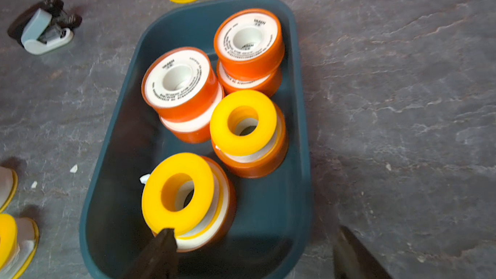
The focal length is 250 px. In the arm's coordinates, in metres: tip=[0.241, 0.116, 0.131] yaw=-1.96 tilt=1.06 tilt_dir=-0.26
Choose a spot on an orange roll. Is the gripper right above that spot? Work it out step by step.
Orange roll: pixel (249, 46)
Where the gripper would land: (284, 260)
Offset right in the picture ≈ -0.021 m
Offset up in the picture ≈ 0.181 m
Picture right, in the arm's axes = (cos(yaw), sin(yaw)) = (cos(-1.96), sin(-1.96)) = (-0.379, -0.925)
Picture up, in the arm's axes = (-sin(yaw), cos(yaw)) = (0.925, -0.379)
Move = offset right * picture right + offset up * picture up = -0.021 * (-0.379, -0.925) + 0.181 * (0.925, -0.379) = (0.175, -0.049) m
Target = tip + move = (0.241, 0.116) + (0.175, -0.049) = (0.416, 0.067) m
Distance to move = sqrt(0.175^2 + (-0.049)^2) = 0.182 m
Lined up (within 0.02 m)? 0.182 >= 0.02, so no
